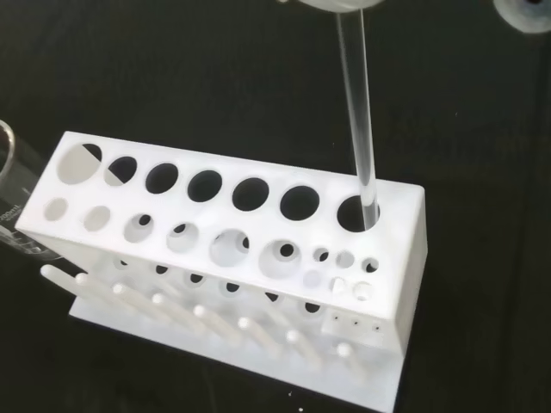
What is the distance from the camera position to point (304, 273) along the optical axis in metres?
0.261

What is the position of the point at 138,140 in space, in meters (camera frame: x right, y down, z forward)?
(-0.119, -0.057, 0.448)

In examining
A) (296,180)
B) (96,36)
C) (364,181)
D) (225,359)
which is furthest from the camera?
(96,36)

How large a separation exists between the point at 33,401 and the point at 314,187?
0.817 feet

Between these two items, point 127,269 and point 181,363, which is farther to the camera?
point 127,269

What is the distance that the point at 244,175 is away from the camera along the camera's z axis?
297 millimetres

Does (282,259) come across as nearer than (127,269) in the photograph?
Yes

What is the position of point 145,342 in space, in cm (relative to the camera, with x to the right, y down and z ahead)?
(-9.0, 9.3, 36.2)

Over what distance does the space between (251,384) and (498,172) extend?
0.214 m

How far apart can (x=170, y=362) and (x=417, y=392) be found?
15.8cm

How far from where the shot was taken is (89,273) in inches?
15.52

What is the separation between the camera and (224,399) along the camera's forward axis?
13.05 inches

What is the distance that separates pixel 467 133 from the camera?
37.5 centimetres

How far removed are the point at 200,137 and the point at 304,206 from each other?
113mm

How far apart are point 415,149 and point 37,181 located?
0.264 m

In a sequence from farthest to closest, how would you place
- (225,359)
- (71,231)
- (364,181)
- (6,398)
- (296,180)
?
(6,398) → (225,359) → (71,231) → (296,180) → (364,181)

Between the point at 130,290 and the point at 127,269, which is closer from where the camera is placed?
the point at 130,290

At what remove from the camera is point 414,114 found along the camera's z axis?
0.393 m

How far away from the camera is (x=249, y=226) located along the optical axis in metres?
0.281

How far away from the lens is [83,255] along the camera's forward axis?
1.231ft

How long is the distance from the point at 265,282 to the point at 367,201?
0.212 feet

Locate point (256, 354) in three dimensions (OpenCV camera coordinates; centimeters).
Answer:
(-1.4, 9.4, 33.7)

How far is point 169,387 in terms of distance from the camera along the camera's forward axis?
344mm
